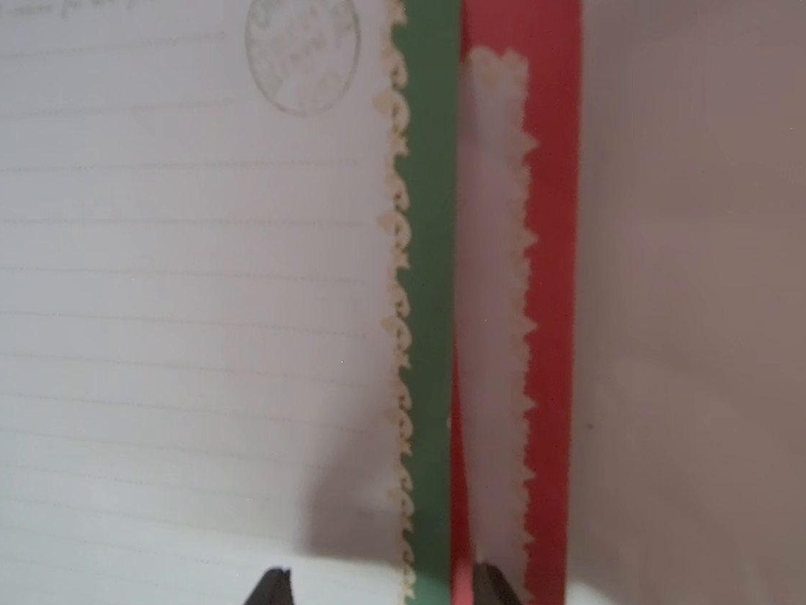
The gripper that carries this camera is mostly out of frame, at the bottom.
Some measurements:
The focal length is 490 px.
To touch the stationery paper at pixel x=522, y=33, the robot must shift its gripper 20 millimeters right, 91 millimeters up and 22 millimeters forward.
